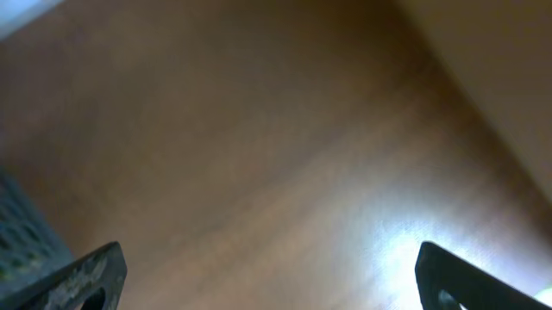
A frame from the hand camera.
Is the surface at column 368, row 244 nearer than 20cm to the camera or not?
No

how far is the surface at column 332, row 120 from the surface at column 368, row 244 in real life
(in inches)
7.5in

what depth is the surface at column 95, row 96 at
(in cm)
39.8cm

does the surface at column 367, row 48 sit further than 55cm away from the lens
No

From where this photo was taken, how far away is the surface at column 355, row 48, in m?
0.423m

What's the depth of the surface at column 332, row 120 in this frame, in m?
0.416m

